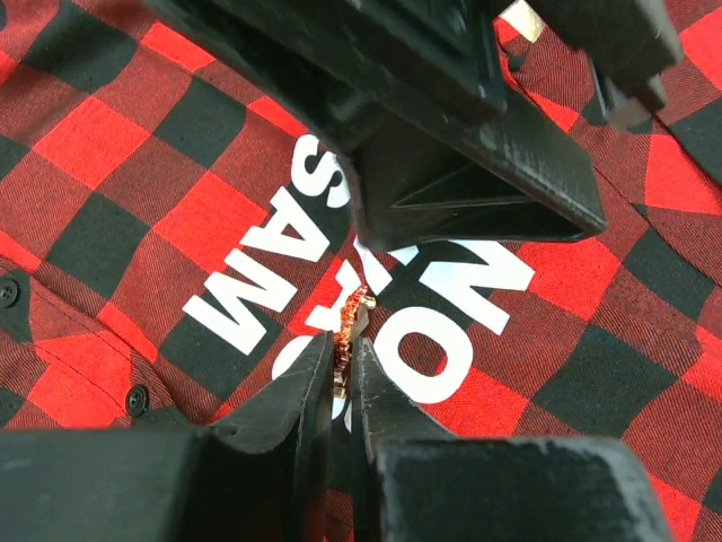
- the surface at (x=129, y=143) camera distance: 22 cm
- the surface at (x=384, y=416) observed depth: 9 cm
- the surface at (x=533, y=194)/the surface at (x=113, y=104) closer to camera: The surface at (x=533, y=194)
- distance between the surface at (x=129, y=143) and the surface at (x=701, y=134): 27 cm
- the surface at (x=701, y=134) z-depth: 20 cm
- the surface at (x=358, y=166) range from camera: 11 cm
